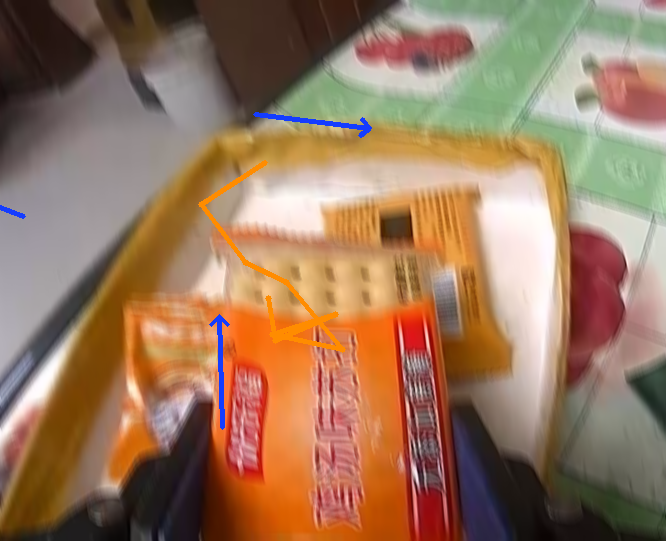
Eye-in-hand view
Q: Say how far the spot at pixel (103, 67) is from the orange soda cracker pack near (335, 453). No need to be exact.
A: Looks like 145 inches.
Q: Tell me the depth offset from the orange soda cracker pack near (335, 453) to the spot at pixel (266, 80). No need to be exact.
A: My estimate is 59 inches.
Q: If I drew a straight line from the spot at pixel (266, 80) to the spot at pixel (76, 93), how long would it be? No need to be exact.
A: Roughly 81 inches in a straight line.
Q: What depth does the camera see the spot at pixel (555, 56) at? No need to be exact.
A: 13 inches, roughly.
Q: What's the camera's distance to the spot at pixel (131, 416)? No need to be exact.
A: Depth: 8 inches.
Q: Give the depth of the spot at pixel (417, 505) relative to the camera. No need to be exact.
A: Roughly 4 inches from the viewpoint.
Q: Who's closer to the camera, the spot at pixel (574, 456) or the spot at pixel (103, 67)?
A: Should be the spot at pixel (574, 456).
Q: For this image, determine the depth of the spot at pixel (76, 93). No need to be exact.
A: Around 115 inches.
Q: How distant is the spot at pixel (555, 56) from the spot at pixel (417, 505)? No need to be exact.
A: Just about 13 inches.
